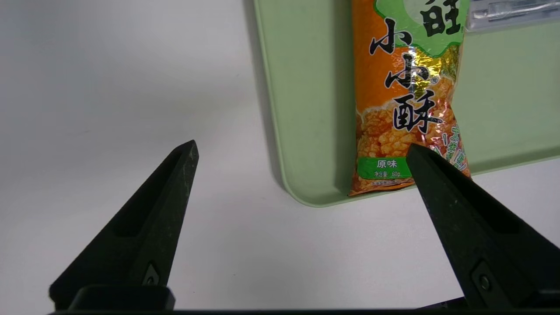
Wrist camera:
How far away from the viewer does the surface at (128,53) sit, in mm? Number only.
208
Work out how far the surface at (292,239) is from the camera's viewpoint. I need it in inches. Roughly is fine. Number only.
10
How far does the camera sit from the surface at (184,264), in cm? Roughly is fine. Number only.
25
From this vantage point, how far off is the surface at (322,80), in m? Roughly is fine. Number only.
0.23
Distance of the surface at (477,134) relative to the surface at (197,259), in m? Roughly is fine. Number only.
0.28
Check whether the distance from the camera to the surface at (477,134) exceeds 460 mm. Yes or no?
no
